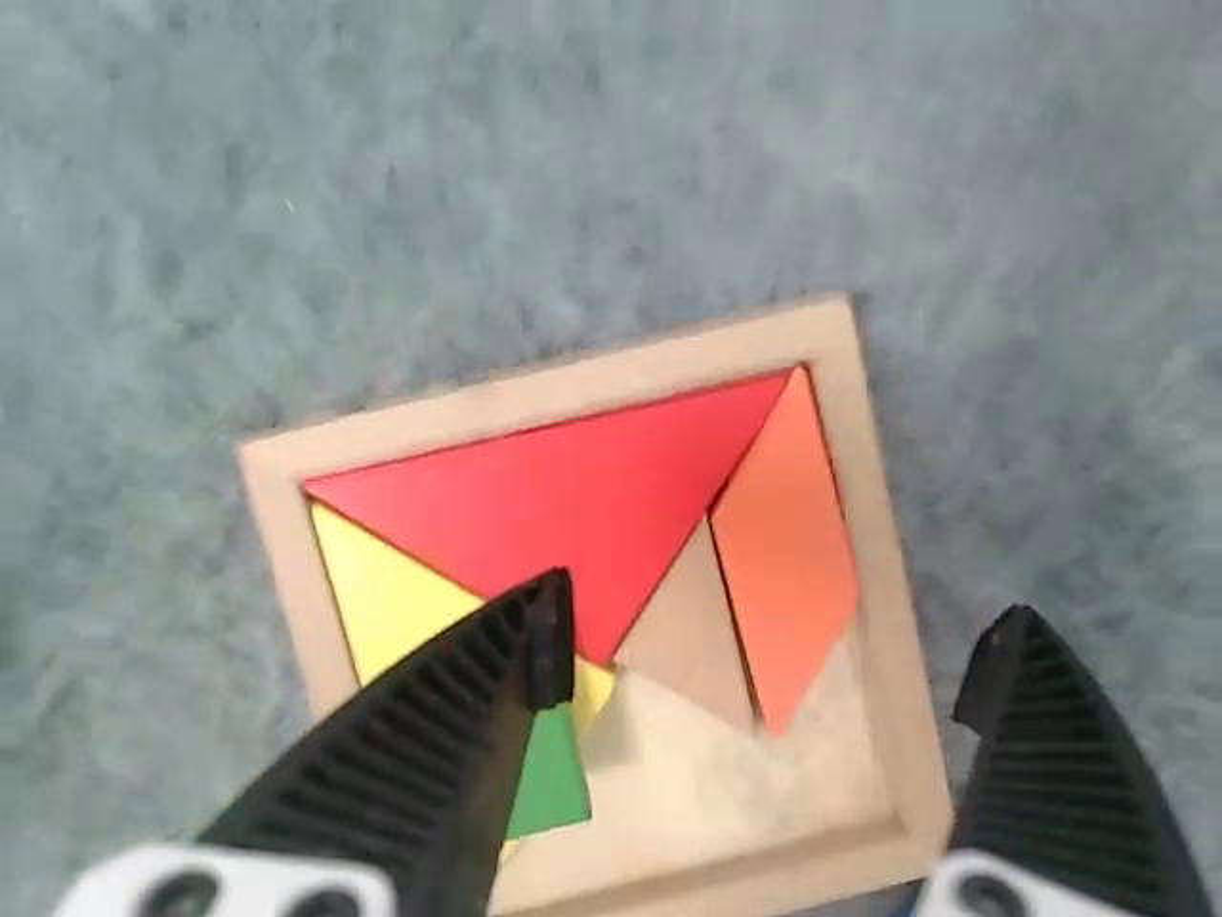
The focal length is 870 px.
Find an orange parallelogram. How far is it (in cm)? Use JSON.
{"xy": [785, 554], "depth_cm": 17.1}
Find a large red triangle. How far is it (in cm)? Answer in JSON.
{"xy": [575, 499], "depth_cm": 16.7}
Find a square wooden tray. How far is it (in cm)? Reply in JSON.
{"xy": [575, 377], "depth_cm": 16.5}
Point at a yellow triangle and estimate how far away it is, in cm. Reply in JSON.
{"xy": [394, 595], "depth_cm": 16.8}
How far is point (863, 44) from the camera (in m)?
0.167
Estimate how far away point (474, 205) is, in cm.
16.5
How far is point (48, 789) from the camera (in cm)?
18.7
